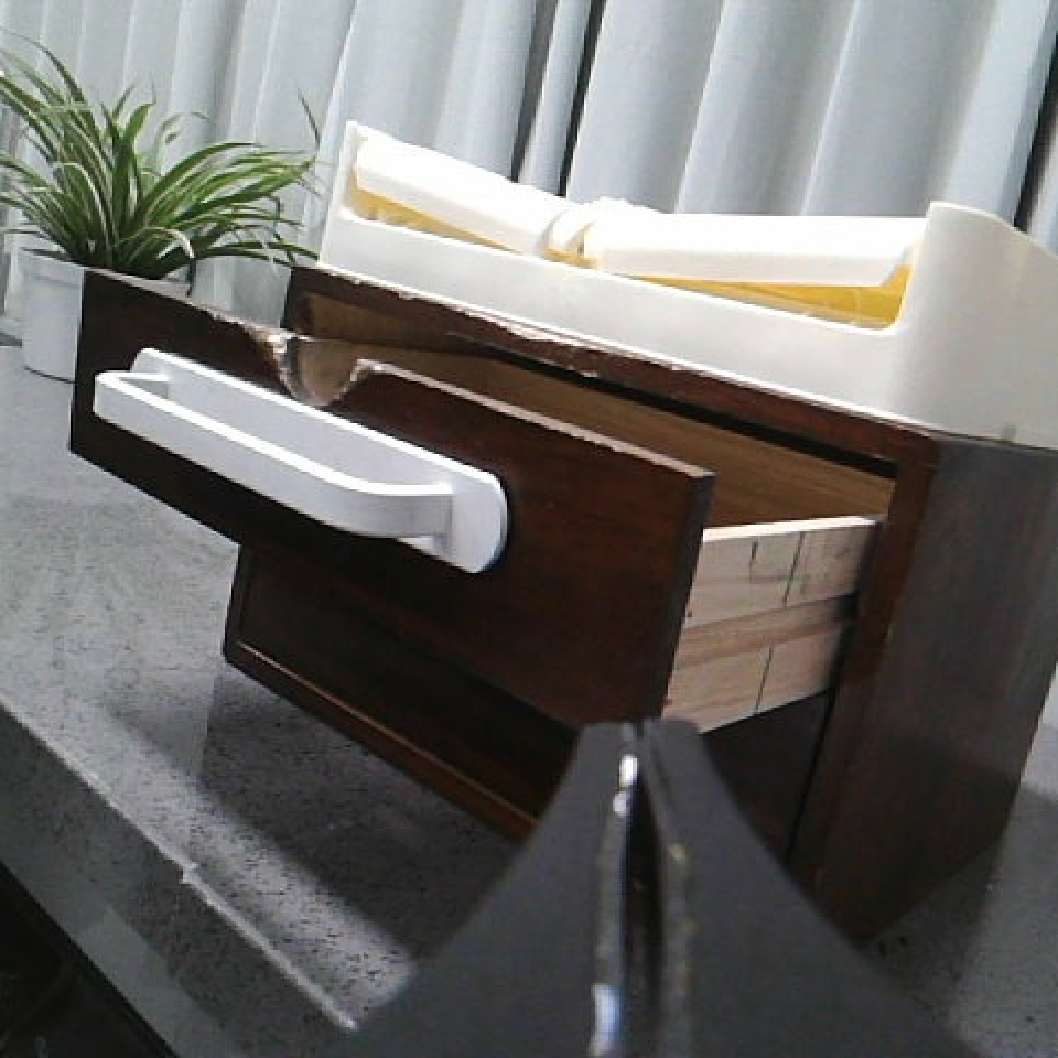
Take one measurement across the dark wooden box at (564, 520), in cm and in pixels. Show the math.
True size: about 20.5 cm
Edge pixels: (491, 821), (606, 350)
Size in pixels = sqrt((606 - 491)^2 + (821 - 350)^2) = 485 px
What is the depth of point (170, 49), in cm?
152.2
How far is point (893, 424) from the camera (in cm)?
36.3
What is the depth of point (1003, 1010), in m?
0.421
